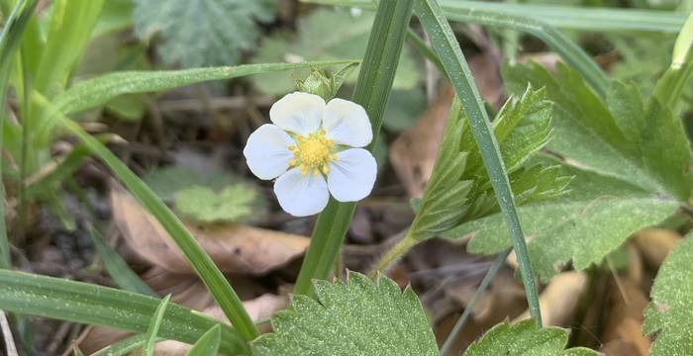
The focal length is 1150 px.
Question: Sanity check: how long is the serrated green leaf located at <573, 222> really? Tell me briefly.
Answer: around 33 mm

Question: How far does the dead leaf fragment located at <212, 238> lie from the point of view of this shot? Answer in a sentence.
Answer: That's 176 mm.

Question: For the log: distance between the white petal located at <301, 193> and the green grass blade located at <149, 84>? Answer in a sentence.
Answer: I get 28 mm.

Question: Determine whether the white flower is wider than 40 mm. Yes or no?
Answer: no

